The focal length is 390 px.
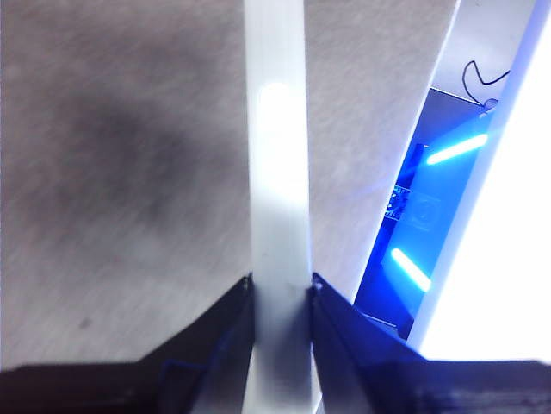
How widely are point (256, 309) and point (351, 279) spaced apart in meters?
0.138

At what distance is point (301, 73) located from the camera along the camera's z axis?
11.5 cm

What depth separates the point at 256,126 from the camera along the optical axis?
4.52 inches

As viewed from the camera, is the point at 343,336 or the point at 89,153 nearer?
the point at 343,336

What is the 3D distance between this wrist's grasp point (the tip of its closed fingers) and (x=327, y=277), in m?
0.115

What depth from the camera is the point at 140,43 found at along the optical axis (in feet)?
0.773

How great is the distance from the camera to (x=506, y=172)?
242 millimetres

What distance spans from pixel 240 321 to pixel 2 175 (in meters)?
0.219

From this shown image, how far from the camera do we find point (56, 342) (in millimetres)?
247

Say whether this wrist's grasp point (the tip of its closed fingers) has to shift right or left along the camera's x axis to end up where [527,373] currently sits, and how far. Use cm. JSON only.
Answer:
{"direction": "right", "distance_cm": 3.5}

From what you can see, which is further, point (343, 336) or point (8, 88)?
point (8, 88)

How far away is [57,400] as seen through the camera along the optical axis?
5.2cm

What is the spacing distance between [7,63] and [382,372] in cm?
27.7

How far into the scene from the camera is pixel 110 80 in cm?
23.7

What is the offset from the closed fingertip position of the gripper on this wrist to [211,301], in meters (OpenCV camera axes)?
(-0.044, 0.032, 0.111)

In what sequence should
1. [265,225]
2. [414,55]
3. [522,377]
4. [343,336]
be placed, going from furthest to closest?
[414,55] > [265,225] > [343,336] > [522,377]

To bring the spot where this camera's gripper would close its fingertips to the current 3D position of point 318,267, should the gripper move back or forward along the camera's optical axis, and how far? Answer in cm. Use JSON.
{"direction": "forward", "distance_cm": 11.0}

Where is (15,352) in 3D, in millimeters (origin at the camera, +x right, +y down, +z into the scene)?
(-168, 92, 247)

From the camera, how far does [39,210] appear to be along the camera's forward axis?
242 millimetres

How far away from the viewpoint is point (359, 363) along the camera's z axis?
0.254ft

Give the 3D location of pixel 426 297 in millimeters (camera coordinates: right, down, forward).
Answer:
(95, 59, 259)

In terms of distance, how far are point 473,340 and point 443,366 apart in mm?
224

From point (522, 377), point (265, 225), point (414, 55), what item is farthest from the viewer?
point (414, 55)

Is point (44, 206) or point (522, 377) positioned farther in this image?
point (44, 206)

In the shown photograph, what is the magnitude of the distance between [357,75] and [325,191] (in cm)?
7.2

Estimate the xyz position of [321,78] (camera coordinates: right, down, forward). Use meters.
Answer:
(0.024, -0.078, 0.236)

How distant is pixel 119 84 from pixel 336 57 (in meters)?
0.132
